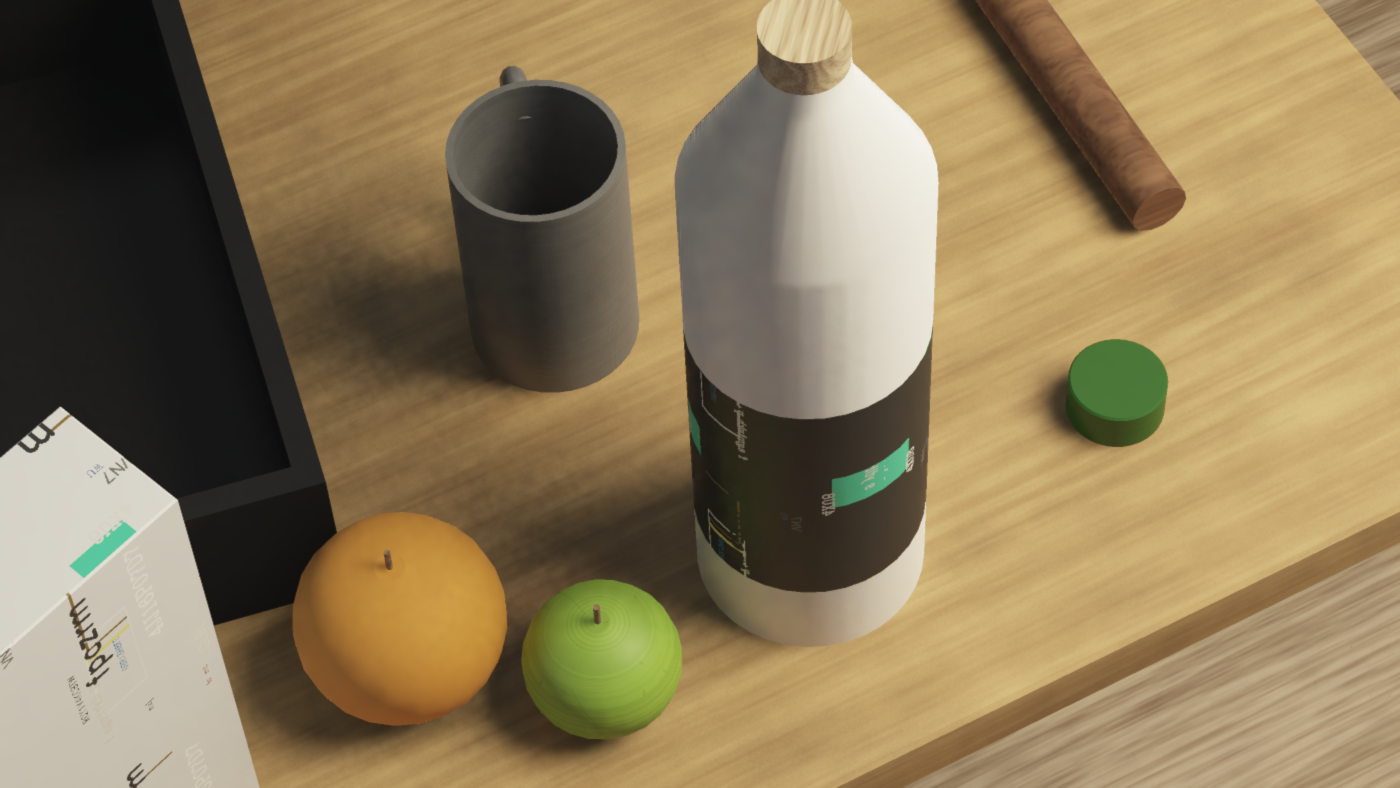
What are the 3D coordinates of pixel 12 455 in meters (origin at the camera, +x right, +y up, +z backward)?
(-0.227, -0.020, -1.162)

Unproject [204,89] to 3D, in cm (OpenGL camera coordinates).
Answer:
(-19.8, 12.2, -141.0)

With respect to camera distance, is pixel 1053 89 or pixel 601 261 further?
pixel 1053 89

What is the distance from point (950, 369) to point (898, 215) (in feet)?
0.877

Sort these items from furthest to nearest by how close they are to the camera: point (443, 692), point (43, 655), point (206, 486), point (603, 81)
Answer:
point (603, 81)
point (206, 486)
point (443, 692)
point (43, 655)

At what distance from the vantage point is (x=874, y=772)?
131.6cm

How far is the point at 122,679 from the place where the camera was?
1.188 metres

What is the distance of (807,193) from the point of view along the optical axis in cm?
113.5

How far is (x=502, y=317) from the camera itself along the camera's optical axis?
4.517 ft

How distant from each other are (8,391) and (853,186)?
0.436 metres

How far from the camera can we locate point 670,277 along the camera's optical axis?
4.733 feet

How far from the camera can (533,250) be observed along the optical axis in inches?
52.50

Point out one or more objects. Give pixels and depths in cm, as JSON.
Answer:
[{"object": "bottle", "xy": [808, 336], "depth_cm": 117.3}, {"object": "cylinder", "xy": [1116, 392], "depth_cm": 137.9}]

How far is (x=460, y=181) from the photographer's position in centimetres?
133.1

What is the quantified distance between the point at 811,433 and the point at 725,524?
8.6cm

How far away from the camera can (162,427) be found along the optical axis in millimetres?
1405

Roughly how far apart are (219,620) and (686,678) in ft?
0.596

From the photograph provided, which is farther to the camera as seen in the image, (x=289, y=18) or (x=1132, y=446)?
(x=289, y=18)
